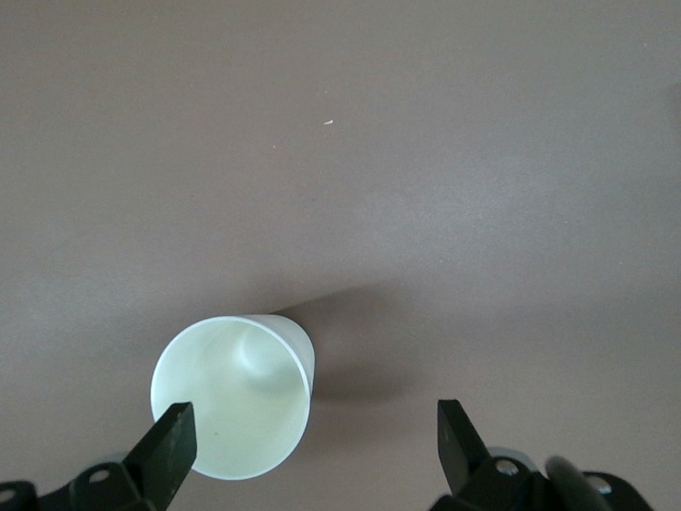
For this image, determine the depth of the spot at pixel (x=499, y=329).
10in
what is distance between the spot at pixel (x=314, y=215) and the spot at pixel (x=134, y=155)
5in
If I'm looking through this camera, how far away is the spot at pixel (x=314, y=215)?
11in
Estimate the real-world distance between the spot at pixel (x=499, y=329) and the spot at pixel (x=644, y=56).
7in
Estimate the distance between the camera and the spot at pixel (x=325, y=111).
11in
